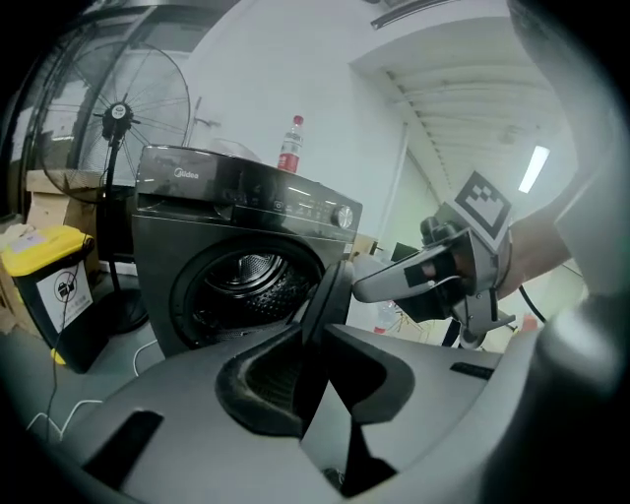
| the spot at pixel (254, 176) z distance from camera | 0.262 meters |
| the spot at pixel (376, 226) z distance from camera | 1.800 meters |
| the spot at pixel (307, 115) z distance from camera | 0.889 meters |
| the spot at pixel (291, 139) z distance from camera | 0.391 meters |
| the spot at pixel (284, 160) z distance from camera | 0.407 meters |
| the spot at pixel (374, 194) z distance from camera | 1.567 meters |
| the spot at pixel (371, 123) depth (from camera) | 1.189 meters |
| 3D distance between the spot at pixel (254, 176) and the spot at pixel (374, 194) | 1.633 meters |
